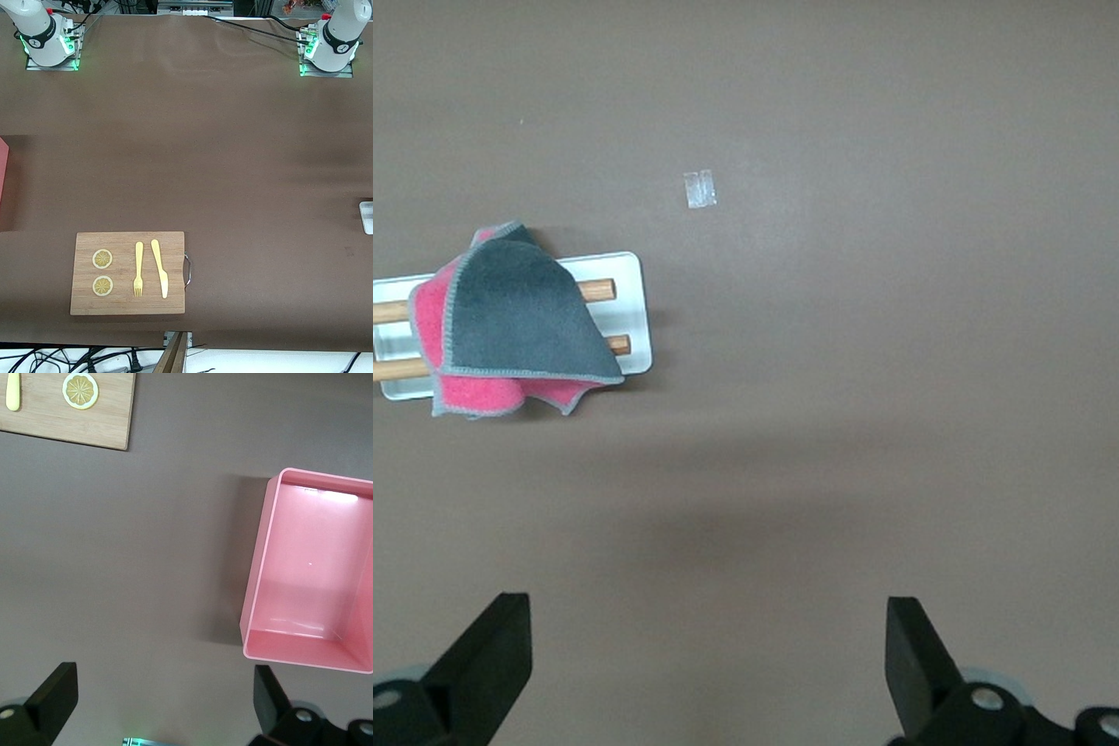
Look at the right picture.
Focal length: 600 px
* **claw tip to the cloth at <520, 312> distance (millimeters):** 286
